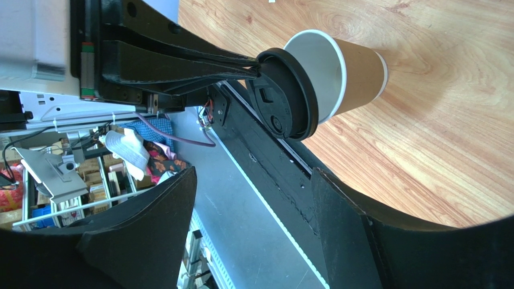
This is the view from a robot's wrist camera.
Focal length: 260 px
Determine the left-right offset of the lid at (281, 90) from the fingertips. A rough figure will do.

right by 22 millimetres

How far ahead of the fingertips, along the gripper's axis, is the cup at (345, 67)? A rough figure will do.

101 millimetres

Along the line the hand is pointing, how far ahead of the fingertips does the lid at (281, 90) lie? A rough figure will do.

81 millimetres

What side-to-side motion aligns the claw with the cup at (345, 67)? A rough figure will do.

right by 75 millimetres

